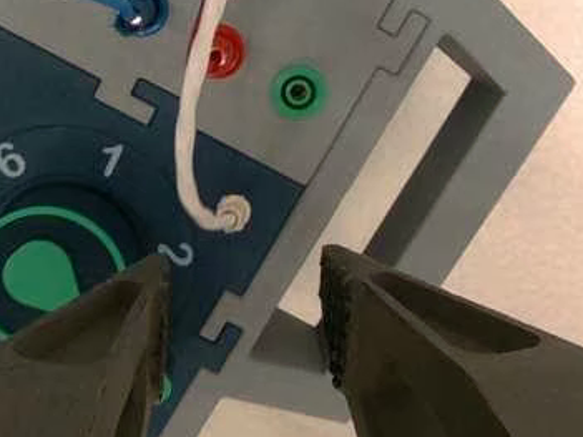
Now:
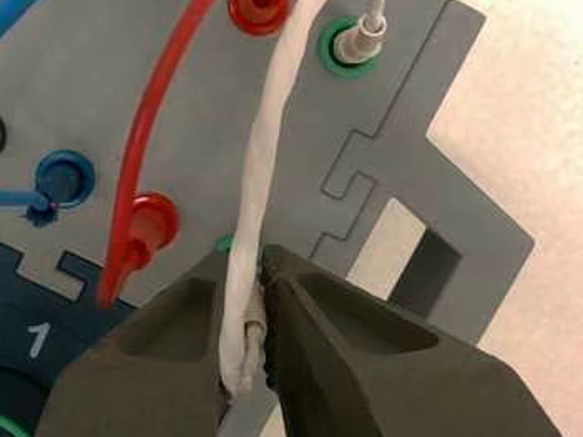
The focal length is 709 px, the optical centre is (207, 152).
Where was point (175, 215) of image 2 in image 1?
[242, 45]
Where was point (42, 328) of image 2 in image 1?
[116, 149]
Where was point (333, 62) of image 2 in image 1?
out of view
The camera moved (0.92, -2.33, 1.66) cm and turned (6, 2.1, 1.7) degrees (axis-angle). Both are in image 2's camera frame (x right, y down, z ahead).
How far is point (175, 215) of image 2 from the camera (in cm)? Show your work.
Same point in image 1: (242, 45)
Lens distortion: small
Corrected for the turn = (242, 45) rotated by (-6, -2.1, -1.7) degrees = (214, 120)
Disparity in y = 120 - 215 = -95 px
Pixels from centre = 120 - 152 = -32 px
Depth = (focal length * move down - pixels from centre * move ahead) / disparity = (709 * (-2.33) - (-32) * 1.66) / (-95) = (-1651.97 - (-53.12)) / (-95) = -1598.85 / (-95) = 16.8 cm
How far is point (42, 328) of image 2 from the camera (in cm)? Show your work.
Same point in image 1: (116, 149)
Lens distortion: small
Corrected for the turn = (116, 149) rotated by (-6, -2.1, -1.7) degrees = (90, 227)
Disparity in y = 227 - 328 = -101 px
Pixels from centre = 227 - 152 = 75 px
Depth = (focal length * move down - pixels from centre * move ahead) / disparity = (709 * (-2.33) - 75 * 1.66) / (-101) = (-1651.97 - 124.5) / (-101) = -1776.47 / (-101) = 17.6 cm
